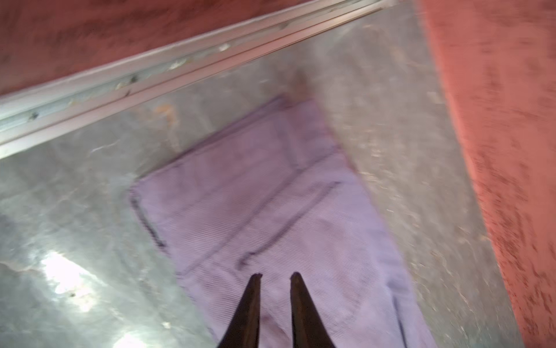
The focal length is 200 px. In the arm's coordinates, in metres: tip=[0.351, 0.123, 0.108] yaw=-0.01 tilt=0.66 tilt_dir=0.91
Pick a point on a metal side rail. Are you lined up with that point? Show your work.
Metal side rail: pixel (105, 85)
Spot straight below the gripper: (232, 235)
Gap right in the image ≈ -0.112 m
Gap up in the image ≈ 0.134 m
Image right, in the arm's axes = (cos(yaw), sin(yaw)) = (cos(-0.01), sin(-0.01)) = (1.000, -0.010)
Image up, in the arm's axes = (-sin(yaw), cos(yaw)) = (0.010, 1.000)
Move = gap right × image right + gap up × image up = -0.112 × (1.000, -0.010) + 0.134 × (0.010, 1.000) = (-0.111, 0.135) m
Goal = tip + move = (0.351, 0.123) + (-0.111, 0.135) = (0.240, 0.258) m
Length of the move = √((-0.111)² + 0.135²) = 0.175 m
Lined up (within 0.02 m)? 0.175 ≥ 0.02, so no
